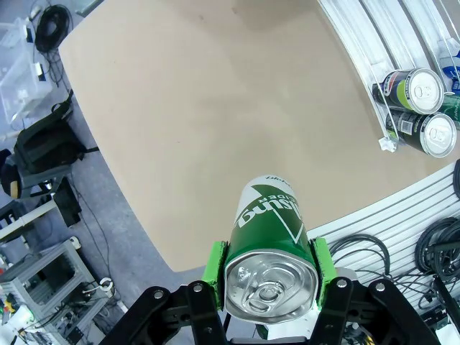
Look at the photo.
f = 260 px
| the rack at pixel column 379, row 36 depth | 0.33 m |
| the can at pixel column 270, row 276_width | 0.04 m |
